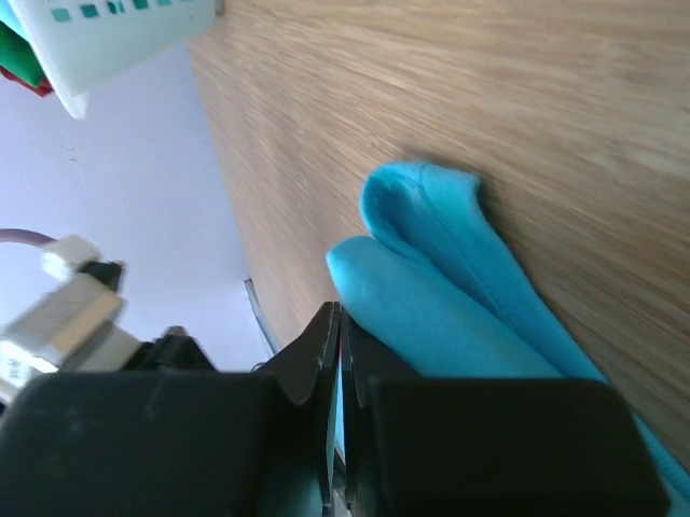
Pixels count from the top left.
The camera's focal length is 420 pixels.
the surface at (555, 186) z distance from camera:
88 mm
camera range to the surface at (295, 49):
187 mm
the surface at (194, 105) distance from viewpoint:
576 mm
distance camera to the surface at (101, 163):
565 mm
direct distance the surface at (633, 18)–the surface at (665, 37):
6 mm
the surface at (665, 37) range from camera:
61 mm
